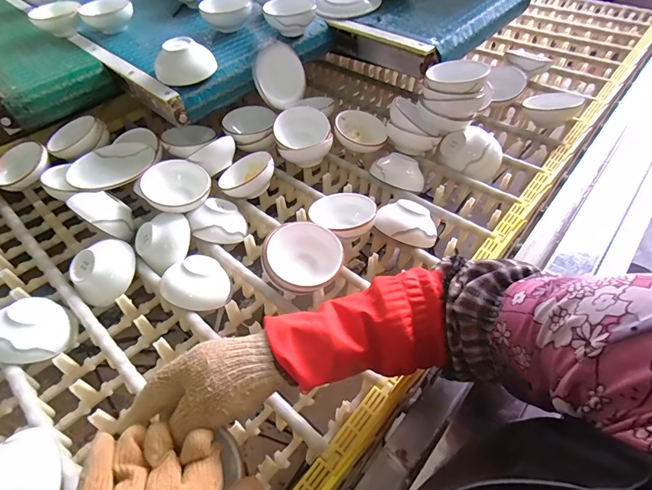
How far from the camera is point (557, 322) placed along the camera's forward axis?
239 millimetres

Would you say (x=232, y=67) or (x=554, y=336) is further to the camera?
(x=232, y=67)

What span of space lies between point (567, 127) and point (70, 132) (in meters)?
1.02

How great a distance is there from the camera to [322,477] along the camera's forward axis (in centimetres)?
37.8

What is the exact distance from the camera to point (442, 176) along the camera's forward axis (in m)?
0.69

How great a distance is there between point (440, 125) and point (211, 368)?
586 millimetres

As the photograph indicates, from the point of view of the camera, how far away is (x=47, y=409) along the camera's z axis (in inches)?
18.24

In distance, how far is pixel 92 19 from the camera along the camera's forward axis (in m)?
0.78

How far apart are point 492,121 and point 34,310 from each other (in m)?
0.89

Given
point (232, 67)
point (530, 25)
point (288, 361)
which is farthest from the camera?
point (530, 25)

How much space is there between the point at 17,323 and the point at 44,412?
0.410 feet

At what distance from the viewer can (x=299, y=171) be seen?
755mm

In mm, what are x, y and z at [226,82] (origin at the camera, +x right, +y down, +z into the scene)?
(-191, -311, 680)

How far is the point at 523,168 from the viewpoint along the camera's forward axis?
2.206 ft

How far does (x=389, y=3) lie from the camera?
797 millimetres

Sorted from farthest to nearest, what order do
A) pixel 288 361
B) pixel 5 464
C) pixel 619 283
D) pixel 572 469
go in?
pixel 5 464 → pixel 288 361 → pixel 619 283 → pixel 572 469

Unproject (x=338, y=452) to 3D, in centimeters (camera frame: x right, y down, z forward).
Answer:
(1.4, 22.9, 39.3)

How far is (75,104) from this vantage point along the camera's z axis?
0.72m

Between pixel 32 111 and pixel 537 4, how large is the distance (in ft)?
4.61

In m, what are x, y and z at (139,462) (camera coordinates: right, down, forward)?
(-0.166, 0.193, 0.316)

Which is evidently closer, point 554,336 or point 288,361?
point 554,336

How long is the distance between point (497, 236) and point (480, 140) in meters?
0.20

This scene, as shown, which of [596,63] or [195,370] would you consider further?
[596,63]
